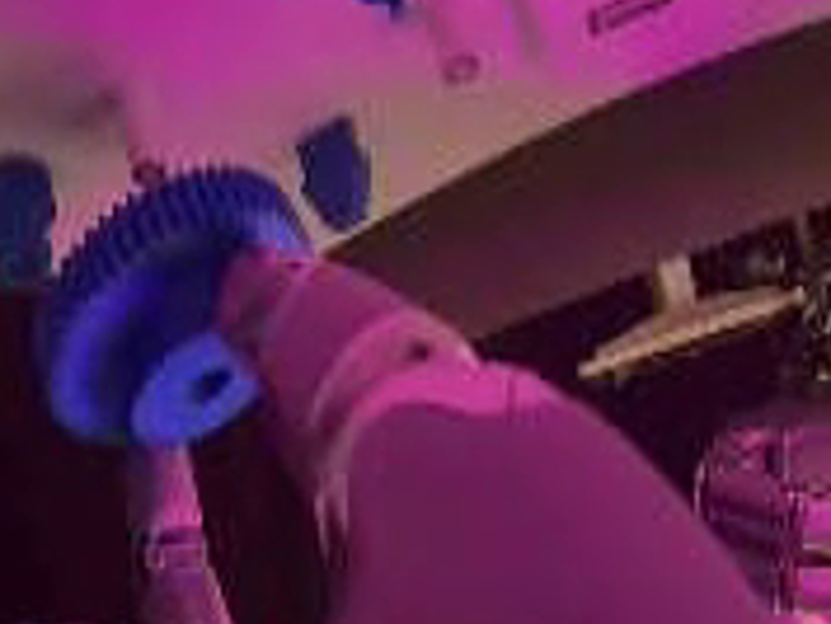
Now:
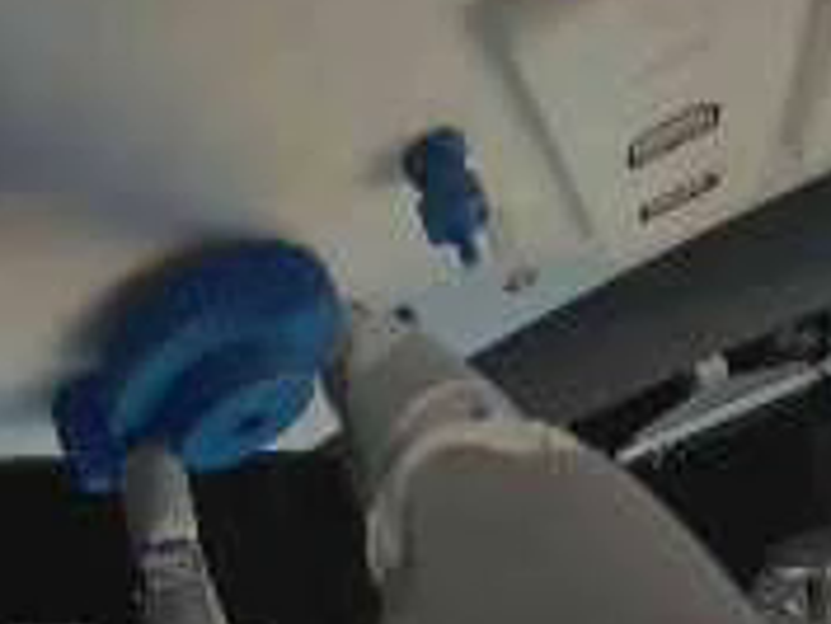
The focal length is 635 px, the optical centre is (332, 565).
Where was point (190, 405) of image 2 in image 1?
moved
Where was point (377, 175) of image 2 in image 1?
out of view
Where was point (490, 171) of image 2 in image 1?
out of view
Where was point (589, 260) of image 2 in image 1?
[536, 79]
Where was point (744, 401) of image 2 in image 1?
[710, 322]
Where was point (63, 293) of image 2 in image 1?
out of view
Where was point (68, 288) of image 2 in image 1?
out of view
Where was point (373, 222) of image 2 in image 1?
out of view
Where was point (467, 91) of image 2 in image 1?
out of view
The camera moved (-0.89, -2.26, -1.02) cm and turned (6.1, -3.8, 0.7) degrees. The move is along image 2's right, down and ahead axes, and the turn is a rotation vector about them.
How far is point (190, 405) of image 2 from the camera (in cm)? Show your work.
Same point in image 1: it moved, so can't triangulate
Depth: about 13.7 cm
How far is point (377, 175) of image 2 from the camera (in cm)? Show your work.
Same point in image 1: out of view, so can't triangulate
Depth: about 12.0 cm
